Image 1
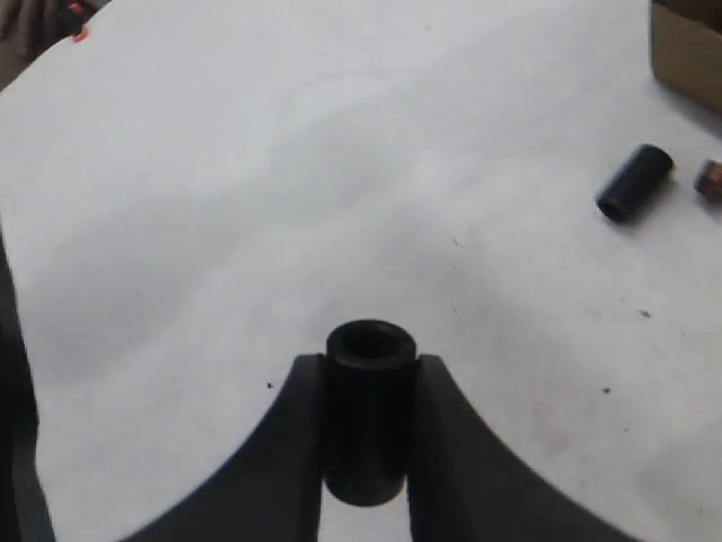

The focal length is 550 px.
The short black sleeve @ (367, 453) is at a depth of 4 in.
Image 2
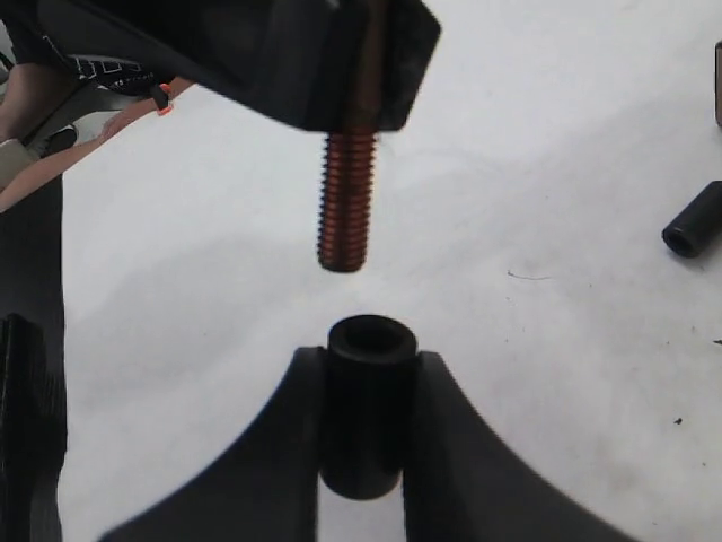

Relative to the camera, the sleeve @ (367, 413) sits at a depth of 4 in.
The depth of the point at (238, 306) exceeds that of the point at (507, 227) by 2 in.
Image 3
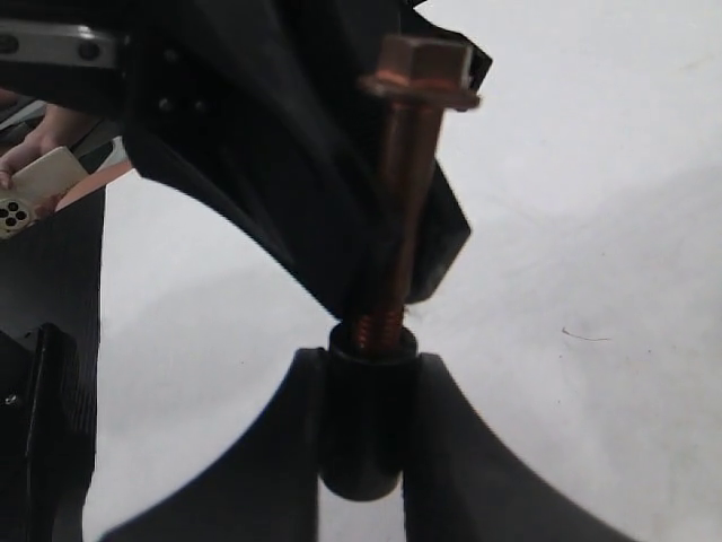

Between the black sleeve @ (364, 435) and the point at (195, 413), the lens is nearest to the black sleeve @ (364, 435).
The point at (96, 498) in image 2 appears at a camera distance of 12 in.
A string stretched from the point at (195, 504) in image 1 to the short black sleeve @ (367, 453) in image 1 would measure 2 in.
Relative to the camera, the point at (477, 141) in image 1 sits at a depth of 12 in.
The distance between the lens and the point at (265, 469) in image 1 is 3 in.
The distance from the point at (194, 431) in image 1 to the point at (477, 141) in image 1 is 9 in.
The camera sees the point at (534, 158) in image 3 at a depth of 14 in.
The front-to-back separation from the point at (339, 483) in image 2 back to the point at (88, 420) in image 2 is 9 in.
